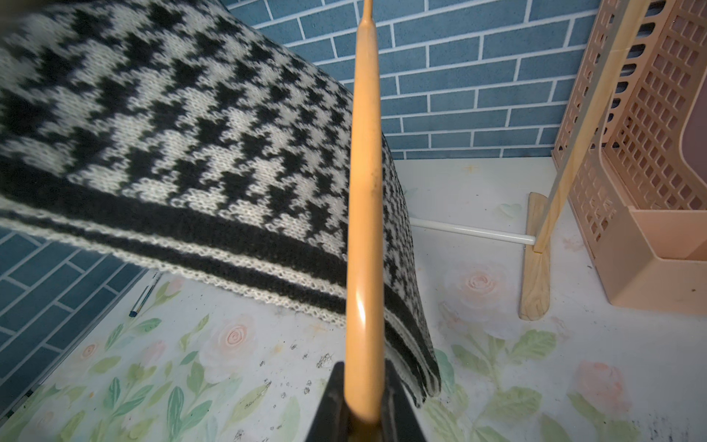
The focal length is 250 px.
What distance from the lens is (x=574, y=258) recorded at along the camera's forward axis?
363 millimetres

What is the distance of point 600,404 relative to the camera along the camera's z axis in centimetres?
25.5

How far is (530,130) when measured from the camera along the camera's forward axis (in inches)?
20.16

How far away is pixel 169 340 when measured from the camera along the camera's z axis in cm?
42.6

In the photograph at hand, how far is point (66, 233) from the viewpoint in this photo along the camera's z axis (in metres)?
0.101

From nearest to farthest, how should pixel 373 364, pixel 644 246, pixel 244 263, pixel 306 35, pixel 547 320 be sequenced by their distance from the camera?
1. pixel 373 364
2. pixel 244 263
3. pixel 644 246
4. pixel 547 320
5. pixel 306 35

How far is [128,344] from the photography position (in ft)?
1.452

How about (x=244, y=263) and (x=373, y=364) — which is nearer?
(x=373, y=364)

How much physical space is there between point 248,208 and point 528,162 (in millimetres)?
577

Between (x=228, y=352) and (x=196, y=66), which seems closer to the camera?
(x=196, y=66)

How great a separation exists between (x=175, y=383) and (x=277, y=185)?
40.9 cm

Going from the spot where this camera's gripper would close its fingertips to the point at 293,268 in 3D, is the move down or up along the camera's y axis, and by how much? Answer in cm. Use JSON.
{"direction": "up", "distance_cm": 3.3}

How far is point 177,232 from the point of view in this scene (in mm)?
109

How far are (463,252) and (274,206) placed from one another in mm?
361

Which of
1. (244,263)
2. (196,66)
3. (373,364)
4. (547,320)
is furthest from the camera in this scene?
(547,320)

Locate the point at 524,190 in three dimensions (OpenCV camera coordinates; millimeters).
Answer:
(317, -69, 468)

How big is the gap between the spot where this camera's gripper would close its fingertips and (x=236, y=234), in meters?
0.078

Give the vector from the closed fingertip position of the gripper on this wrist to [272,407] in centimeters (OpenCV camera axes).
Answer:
(-11.0, 16.3, 22.4)

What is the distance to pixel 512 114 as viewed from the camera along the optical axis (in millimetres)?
503

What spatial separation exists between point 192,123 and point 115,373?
1.642 ft

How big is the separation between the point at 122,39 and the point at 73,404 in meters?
0.542

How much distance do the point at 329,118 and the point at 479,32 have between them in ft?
1.346

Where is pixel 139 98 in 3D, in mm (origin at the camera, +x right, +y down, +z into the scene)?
(-111, -62, 126)

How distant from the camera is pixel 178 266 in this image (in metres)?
0.111

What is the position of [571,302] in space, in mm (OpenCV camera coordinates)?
(280, 88, 324)

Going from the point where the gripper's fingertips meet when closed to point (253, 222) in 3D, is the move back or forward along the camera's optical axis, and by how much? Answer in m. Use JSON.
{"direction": "forward", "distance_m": 0.025}
